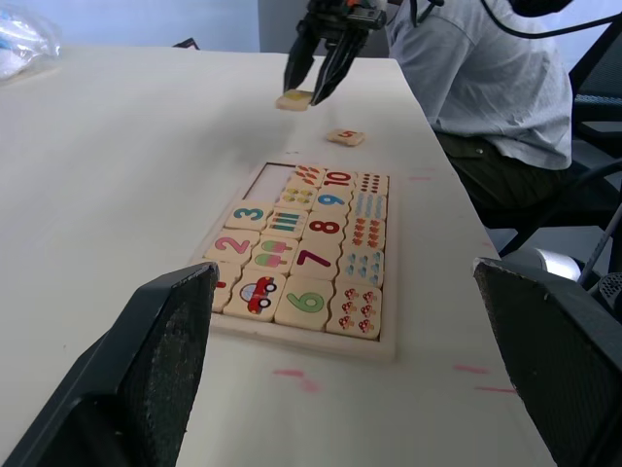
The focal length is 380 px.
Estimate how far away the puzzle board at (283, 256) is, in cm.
24.5
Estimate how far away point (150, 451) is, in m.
0.062
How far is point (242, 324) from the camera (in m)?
0.200
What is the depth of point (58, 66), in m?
0.613
